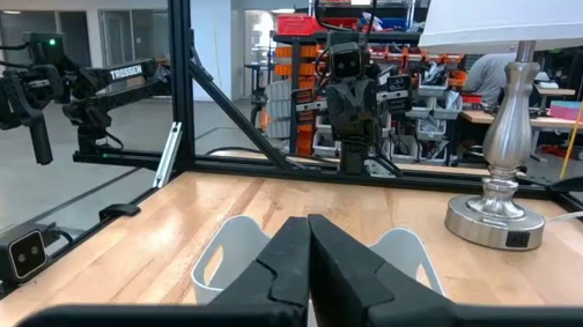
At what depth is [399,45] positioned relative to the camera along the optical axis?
85.91 inches

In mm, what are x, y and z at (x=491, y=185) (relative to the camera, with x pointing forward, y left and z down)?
(549, -283, 31)

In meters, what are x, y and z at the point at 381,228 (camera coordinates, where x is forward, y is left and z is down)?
(0.566, -0.132, 0.097)

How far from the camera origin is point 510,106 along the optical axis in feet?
1.700

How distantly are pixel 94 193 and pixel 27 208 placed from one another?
46.5 cm

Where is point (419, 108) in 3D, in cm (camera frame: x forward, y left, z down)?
(215.7, -71.6, -31.3)

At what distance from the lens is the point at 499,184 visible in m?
0.542

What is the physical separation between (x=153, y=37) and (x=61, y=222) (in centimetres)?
343.2

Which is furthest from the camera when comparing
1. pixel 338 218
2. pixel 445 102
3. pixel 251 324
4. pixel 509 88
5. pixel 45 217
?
pixel 45 217

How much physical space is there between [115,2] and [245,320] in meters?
5.780

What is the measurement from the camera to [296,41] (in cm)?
253.8

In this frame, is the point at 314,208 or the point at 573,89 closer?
the point at 314,208

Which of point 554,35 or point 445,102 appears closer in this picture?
point 554,35

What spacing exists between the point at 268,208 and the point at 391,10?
3419 millimetres

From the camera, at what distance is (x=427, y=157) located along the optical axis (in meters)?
2.292

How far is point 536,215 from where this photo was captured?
0.549 m

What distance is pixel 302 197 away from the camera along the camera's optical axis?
0.676 m

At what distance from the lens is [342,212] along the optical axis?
0.621 m

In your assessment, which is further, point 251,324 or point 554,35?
point 554,35

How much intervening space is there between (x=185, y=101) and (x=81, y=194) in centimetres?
243.6

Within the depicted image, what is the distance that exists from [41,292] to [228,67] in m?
4.947

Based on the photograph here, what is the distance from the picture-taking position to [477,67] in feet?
7.274

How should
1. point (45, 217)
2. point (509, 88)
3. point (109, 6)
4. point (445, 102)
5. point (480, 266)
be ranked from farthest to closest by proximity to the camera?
point (109, 6) > point (45, 217) > point (445, 102) > point (509, 88) > point (480, 266)
